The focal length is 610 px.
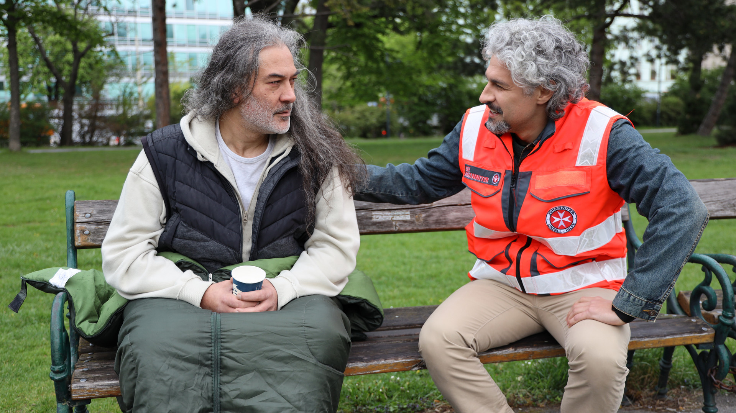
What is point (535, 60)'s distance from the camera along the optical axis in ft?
7.90

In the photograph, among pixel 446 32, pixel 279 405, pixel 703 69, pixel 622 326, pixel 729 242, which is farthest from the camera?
pixel 703 69

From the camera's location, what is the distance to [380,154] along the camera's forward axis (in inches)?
639

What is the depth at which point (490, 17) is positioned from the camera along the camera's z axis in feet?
53.9

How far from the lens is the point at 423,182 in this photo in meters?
2.90

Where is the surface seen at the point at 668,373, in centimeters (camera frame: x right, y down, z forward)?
(155, 86, 316)

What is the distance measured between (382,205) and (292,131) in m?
0.73

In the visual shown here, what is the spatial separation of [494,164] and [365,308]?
2.68 ft

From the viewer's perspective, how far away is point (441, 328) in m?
2.39

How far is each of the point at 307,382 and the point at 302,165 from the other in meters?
0.92

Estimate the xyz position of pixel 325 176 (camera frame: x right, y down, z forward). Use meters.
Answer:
(-0.18, -0.13, 2.62)

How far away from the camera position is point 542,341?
8.46 ft

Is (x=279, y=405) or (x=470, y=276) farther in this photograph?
(x=470, y=276)

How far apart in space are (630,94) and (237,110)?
128 feet

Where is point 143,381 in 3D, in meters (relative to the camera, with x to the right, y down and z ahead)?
(-0.71, 0.55, 1.94)

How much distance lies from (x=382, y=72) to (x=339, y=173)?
15.4 m

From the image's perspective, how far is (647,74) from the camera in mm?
57062

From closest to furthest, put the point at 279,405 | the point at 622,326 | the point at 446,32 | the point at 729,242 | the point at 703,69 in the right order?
the point at 279,405
the point at 622,326
the point at 729,242
the point at 446,32
the point at 703,69

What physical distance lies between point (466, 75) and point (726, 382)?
17147 millimetres

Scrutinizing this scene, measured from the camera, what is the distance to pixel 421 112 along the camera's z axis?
104 ft

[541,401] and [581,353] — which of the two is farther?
[541,401]

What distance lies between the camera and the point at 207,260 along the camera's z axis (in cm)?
250

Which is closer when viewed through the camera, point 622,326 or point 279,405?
point 279,405
